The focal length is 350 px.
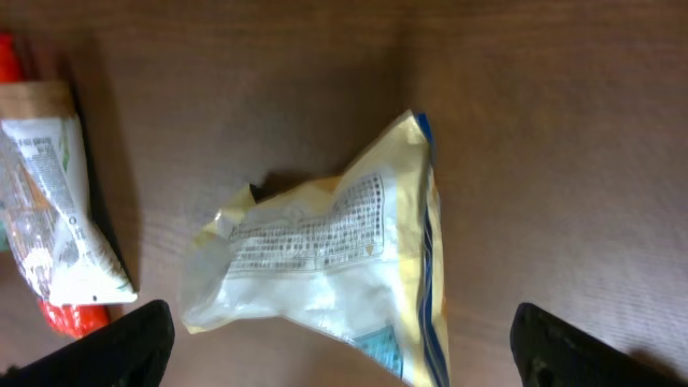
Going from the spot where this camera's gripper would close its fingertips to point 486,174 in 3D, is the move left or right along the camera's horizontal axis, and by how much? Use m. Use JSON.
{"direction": "right", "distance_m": 0.076}

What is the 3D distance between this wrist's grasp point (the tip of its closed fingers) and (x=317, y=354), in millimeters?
201

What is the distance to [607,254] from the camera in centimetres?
16.8

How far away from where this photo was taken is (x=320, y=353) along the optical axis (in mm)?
271

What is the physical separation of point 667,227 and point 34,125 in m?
0.408

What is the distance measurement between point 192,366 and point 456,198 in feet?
1.051

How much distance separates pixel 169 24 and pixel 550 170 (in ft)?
0.824

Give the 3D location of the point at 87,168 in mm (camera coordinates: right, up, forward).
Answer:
(-239, 23, 326)

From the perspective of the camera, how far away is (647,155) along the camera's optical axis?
150 mm

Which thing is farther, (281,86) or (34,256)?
(34,256)

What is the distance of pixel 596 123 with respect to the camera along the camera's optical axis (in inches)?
6.07

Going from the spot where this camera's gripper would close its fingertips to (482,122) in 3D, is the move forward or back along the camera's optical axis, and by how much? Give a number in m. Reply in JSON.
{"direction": "forward", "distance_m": 0.079}

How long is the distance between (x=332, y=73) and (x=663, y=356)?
0.223 metres

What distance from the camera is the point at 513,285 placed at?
19.2 cm

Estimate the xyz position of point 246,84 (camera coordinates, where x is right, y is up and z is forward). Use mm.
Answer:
(-61, 70, 225)

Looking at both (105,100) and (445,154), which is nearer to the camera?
(445,154)

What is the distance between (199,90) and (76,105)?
0.485 feet

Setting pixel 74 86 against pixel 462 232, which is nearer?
pixel 462 232

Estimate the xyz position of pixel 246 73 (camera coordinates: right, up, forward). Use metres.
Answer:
(-0.060, 0.076, 0.222)

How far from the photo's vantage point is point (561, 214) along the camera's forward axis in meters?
0.171

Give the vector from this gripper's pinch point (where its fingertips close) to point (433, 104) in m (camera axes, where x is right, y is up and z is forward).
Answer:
(0.048, 0.080, 0.086)

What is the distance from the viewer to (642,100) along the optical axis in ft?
0.476

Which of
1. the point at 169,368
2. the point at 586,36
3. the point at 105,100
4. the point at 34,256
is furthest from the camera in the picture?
the point at 169,368

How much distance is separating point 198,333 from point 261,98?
0.786 ft

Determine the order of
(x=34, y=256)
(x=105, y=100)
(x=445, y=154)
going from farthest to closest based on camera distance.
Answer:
(x=34, y=256) → (x=105, y=100) → (x=445, y=154)

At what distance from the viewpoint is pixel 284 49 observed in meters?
0.206

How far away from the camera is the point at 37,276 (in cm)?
34.2
